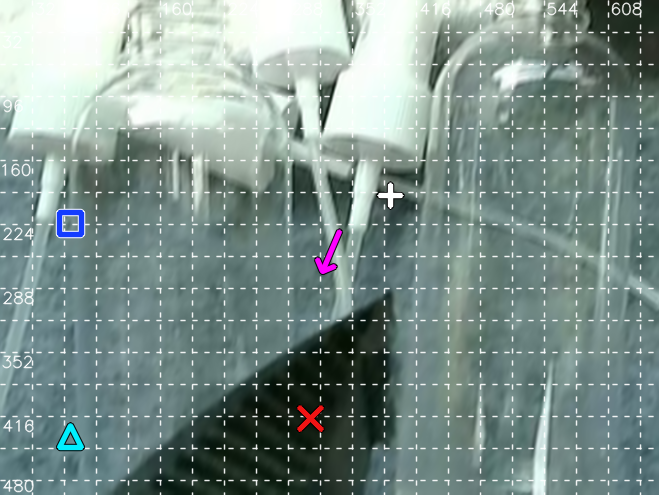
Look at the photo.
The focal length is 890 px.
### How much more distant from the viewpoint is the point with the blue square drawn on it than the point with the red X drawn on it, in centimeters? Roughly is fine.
12

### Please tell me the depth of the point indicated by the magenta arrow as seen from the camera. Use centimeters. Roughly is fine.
21

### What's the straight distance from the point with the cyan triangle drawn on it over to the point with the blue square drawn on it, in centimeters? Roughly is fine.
5

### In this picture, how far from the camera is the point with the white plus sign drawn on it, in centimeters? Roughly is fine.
21

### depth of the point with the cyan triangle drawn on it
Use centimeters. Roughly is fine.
22

